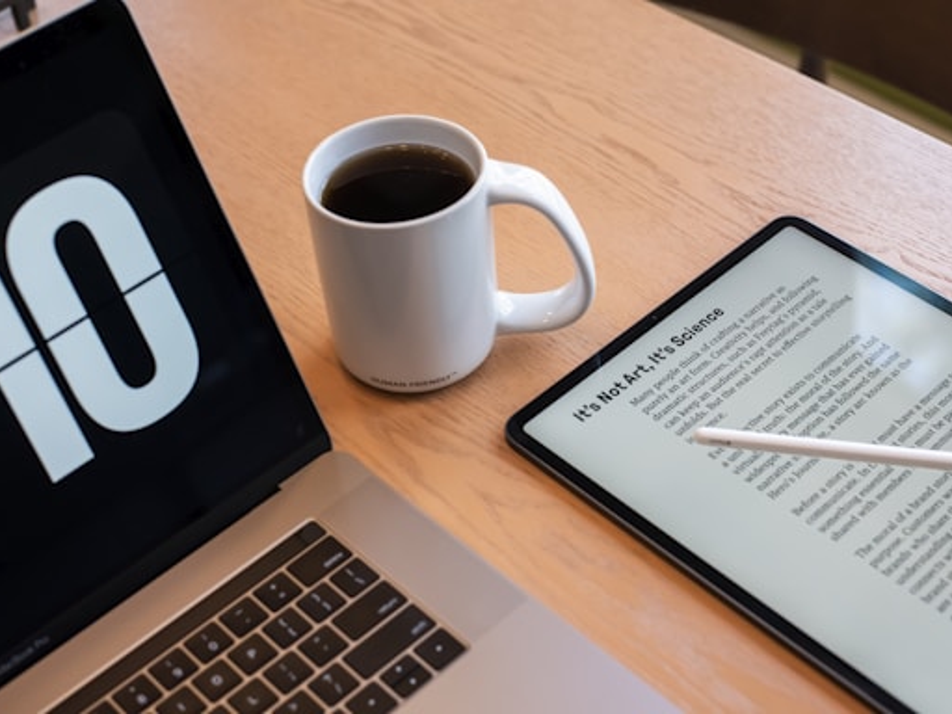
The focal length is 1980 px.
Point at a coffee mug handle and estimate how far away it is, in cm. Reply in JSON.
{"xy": [573, 237], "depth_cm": 84.1}
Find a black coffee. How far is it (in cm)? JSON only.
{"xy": [396, 183], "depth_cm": 84.4}
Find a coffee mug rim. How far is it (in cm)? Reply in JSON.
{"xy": [363, 125], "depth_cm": 85.1}
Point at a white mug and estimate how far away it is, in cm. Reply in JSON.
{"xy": [434, 264], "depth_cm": 81.9}
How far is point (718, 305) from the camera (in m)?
0.90
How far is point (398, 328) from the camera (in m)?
0.84
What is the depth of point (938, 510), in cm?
80.5
